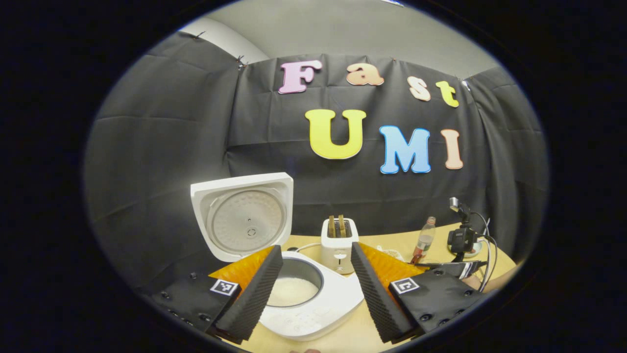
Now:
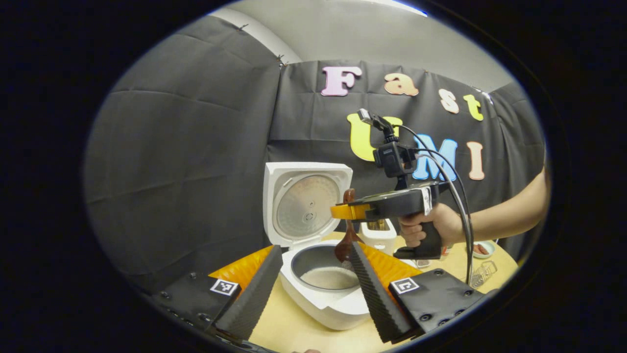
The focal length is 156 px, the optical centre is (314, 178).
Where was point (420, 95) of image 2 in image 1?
[385, 84]
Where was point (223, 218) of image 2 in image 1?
[191, 231]
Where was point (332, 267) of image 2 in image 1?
[292, 278]
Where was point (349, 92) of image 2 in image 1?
[307, 88]
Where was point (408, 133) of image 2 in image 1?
[373, 125]
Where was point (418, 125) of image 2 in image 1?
[384, 116]
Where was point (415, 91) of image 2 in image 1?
[380, 80]
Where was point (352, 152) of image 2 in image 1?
[312, 151]
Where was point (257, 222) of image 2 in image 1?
hidden
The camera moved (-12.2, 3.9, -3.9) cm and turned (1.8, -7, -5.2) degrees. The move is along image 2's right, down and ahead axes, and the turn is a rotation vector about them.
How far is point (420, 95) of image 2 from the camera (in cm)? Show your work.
Match in image 1: (385, 84)
Lens distortion: too large to triangulate
Depth by eye ≈ 77.7 cm
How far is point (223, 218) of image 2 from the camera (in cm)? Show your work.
Match in image 1: (191, 231)
Lens distortion: too large to triangulate
Depth by eye ≈ 70.0 cm
